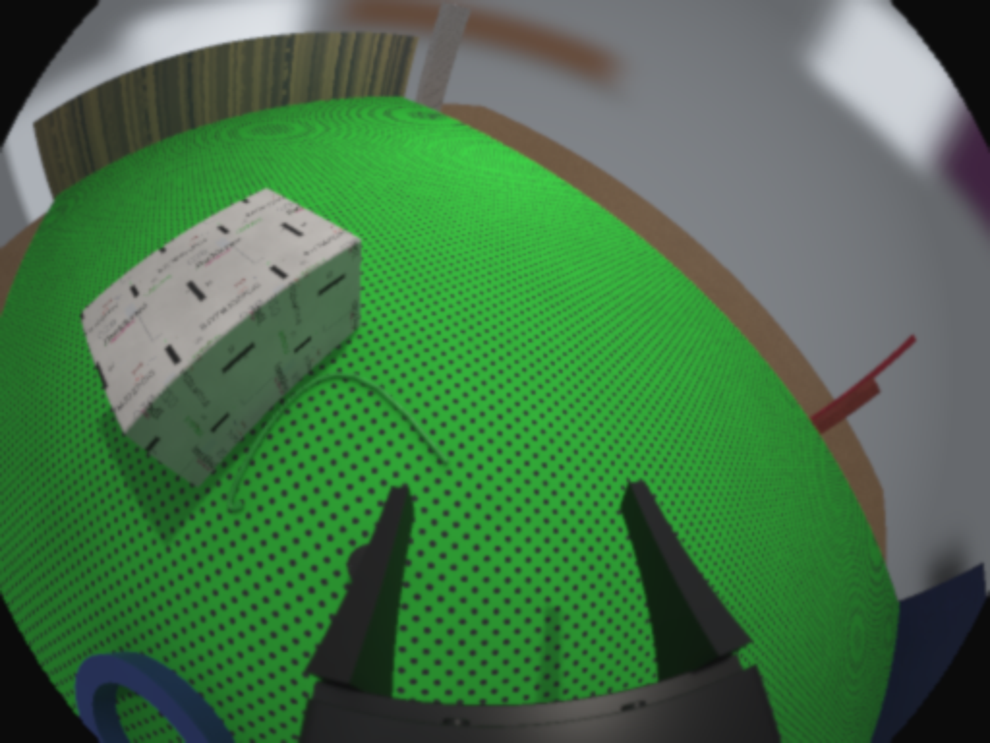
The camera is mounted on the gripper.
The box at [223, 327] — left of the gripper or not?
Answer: Yep.
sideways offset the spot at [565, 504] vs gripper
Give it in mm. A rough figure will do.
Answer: 35 to the right
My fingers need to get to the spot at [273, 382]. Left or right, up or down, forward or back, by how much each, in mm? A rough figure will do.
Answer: 132 to the left; 14 up; 61 forward
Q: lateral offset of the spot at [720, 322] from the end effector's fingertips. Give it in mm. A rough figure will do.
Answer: 318 to the right
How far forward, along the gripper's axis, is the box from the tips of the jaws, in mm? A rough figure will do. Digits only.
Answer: 28
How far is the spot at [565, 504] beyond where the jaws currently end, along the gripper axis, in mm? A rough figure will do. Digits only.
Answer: 54
